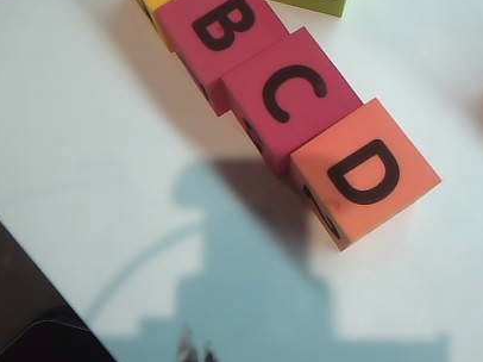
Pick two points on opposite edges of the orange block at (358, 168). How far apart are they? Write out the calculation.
Actual span ≈ 4.9 cm
Endpoints: (331, 128), (391, 216)
Apparent span = √((391 - 331)² + (216 - 128)²) = 107 px
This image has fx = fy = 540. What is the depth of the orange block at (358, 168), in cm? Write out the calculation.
Distance = focal length × actual span / apparent span = 540 × 4.9 / 107 = 24.7 cm
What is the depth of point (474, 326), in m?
0.277
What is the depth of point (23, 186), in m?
0.311
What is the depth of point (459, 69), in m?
0.310
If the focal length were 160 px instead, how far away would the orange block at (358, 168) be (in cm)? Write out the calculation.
Distance = focal length × actual span / apparent span = 160 × 4.9 / 107 = 7.3 cm
